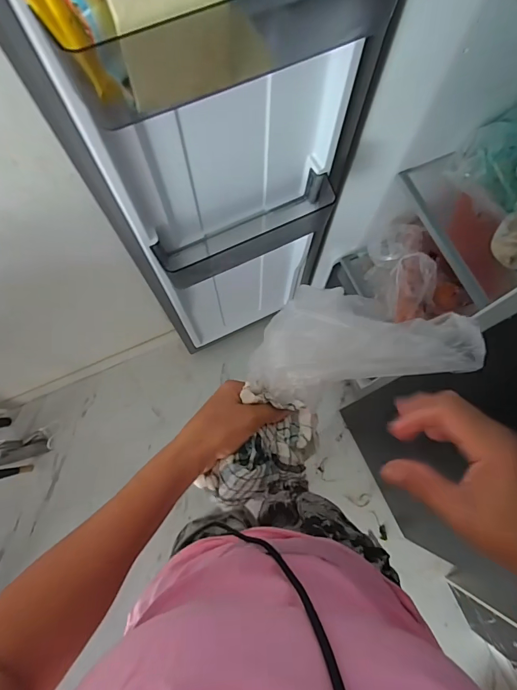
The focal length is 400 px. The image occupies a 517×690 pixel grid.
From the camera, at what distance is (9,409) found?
125.9 centimetres

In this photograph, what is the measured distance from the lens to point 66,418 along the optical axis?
4.100 ft

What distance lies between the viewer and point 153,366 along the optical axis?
1.296 meters

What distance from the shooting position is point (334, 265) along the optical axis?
1.082 meters

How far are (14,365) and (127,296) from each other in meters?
0.386

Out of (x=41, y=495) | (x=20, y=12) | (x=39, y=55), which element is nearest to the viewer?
(x=20, y=12)

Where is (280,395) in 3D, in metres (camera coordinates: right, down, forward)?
(0.021, 0.049, 0.386)

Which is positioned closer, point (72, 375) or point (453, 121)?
point (453, 121)

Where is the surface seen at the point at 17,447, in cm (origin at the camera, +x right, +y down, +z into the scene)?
(-73.6, 31.2, 121.7)

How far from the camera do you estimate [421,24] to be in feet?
1.803

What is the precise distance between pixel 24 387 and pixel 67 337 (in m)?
0.199

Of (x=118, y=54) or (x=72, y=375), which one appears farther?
(x=72, y=375)

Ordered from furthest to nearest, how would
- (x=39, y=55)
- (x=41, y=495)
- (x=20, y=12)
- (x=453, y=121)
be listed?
(x=41, y=495) → (x=453, y=121) → (x=39, y=55) → (x=20, y=12)

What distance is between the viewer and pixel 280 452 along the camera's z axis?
0.389 meters

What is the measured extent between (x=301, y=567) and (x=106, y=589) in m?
0.155

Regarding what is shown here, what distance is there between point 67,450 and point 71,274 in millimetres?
539

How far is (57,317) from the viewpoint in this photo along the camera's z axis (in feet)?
3.944

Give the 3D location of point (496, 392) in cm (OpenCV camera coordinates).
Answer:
(33.9, 6.8, 56.7)

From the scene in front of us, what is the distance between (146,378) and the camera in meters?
1.296

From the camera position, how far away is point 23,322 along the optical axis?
1.156 metres

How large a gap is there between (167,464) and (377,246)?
0.811m

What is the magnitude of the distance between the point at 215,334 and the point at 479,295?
0.715 m

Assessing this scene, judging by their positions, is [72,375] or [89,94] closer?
[89,94]
